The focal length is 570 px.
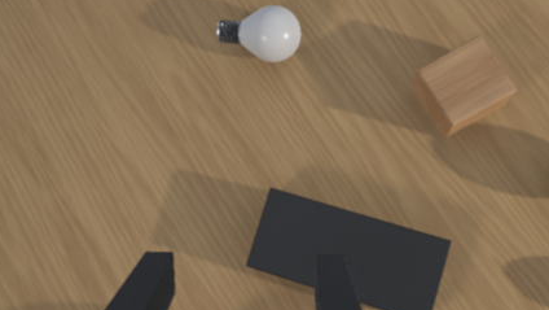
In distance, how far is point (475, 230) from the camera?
14.85 inches

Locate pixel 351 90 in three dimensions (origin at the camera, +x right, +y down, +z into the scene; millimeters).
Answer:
(56, -47, 409)

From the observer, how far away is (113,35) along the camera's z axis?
1.466 ft

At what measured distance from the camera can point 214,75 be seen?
42.7cm

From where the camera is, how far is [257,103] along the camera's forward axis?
418mm

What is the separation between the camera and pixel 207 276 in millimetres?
399

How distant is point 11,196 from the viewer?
1.424ft

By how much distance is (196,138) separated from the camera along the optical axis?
420 mm

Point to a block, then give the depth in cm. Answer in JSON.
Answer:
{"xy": [368, 245], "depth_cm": 35.6}

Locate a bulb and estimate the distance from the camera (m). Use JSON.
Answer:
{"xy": [263, 33], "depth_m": 0.388}

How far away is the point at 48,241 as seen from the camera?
42.2 centimetres
